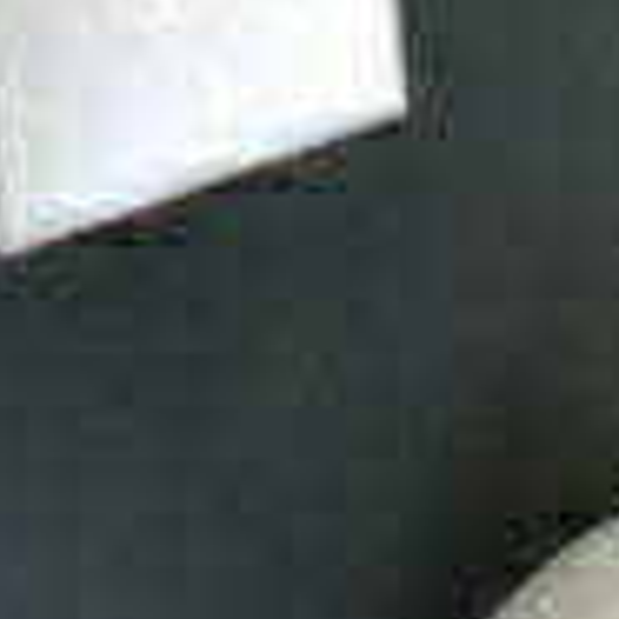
How much extra distance from the camera does point (435,69) have compared with point (56,222) in inches? Number only. -> 1.5
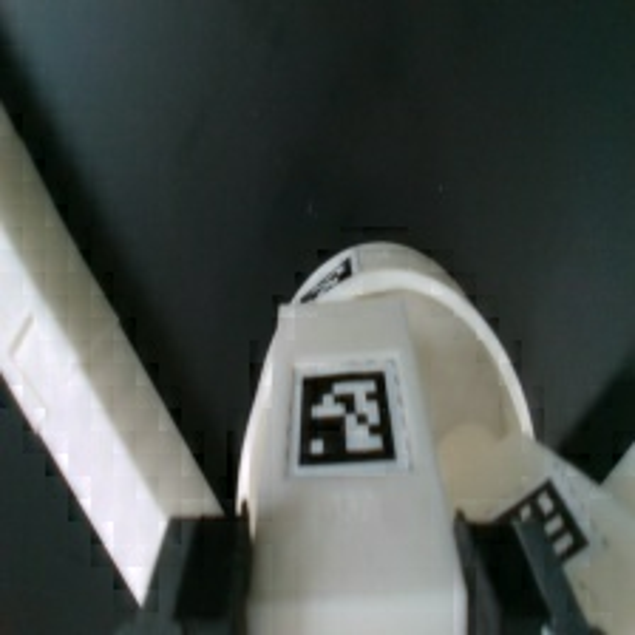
How much extra distance from the camera does point (131,554) have compared with point (313,591) in inches? Number only. -> 2.9
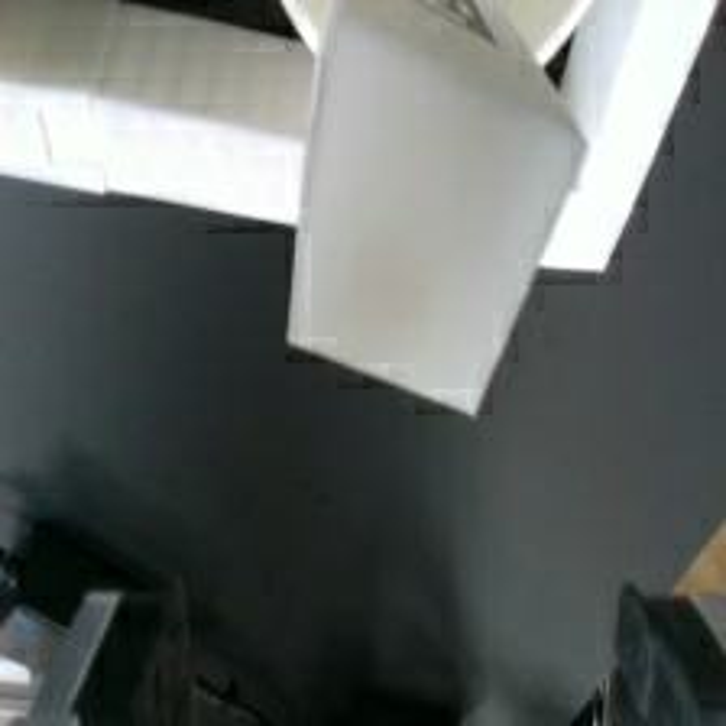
How much extra distance from the camera does point (546,627) have compared with point (510,306) in inches? Number only. -> 12.4
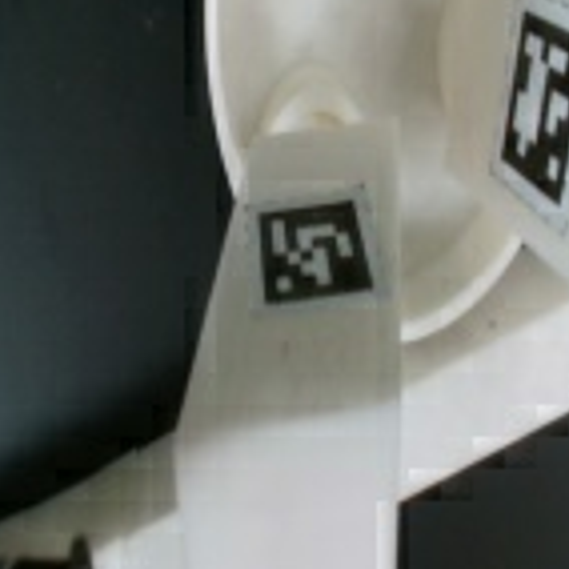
How much extra distance from the camera does point (118,282) have compared with point (190,538) in inches? Number only. -> 4.0
